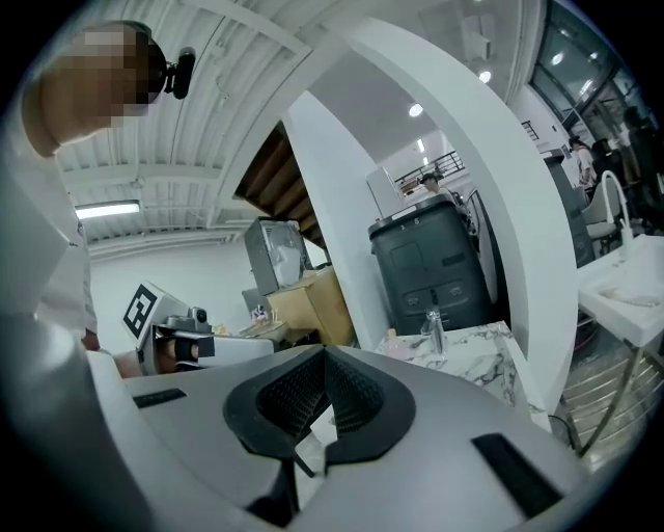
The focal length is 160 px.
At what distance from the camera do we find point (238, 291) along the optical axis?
118.39 inches

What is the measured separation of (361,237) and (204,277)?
9.896 ft

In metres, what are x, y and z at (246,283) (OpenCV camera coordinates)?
(-1.817, 0.339, 3.208)

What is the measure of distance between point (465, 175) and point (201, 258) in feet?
24.36

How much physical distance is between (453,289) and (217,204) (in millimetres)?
2919

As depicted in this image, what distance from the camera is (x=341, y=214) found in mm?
1114

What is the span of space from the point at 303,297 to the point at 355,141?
300.5 cm

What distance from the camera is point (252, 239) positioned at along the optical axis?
1.79 meters

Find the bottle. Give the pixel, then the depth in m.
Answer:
(392, 340), 0.579 m

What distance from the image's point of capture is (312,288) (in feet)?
2.94

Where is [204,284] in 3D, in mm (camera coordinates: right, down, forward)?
(-2381, 316, 2546)

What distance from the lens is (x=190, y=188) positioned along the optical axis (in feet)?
5.56

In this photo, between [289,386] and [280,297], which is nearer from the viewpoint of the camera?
[289,386]

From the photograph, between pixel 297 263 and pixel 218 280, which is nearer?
pixel 297 263

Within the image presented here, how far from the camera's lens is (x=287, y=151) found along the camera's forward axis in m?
1.63

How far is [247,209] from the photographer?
8.255 ft

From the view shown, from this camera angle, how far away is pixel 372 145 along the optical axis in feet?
12.37

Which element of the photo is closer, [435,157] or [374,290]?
[374,290]
